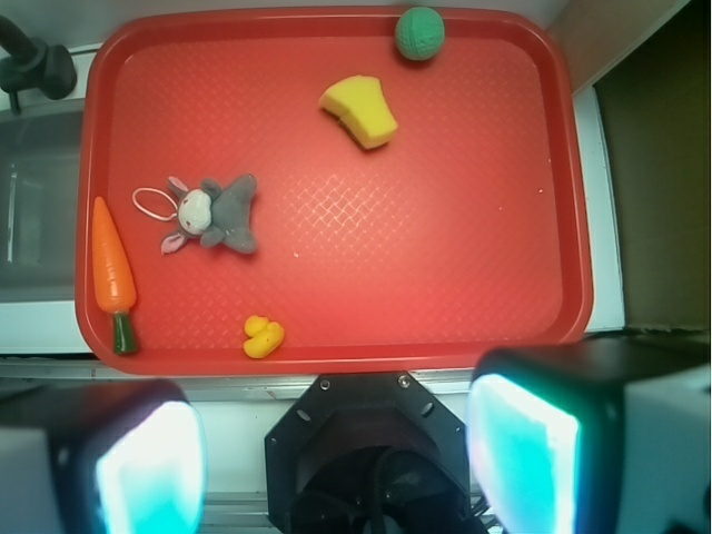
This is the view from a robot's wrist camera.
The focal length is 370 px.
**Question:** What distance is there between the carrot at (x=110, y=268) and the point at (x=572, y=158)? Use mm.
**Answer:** Around 375 mm.

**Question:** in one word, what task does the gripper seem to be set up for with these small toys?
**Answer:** picking

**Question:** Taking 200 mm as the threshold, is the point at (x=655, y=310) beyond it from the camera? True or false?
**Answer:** True.

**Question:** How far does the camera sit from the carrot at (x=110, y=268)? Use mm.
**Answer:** I'd say 268 mm.

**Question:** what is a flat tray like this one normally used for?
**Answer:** it's normally used for carrying food and drinks.

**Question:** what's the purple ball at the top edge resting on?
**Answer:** the ball is green, and it's on the red tray

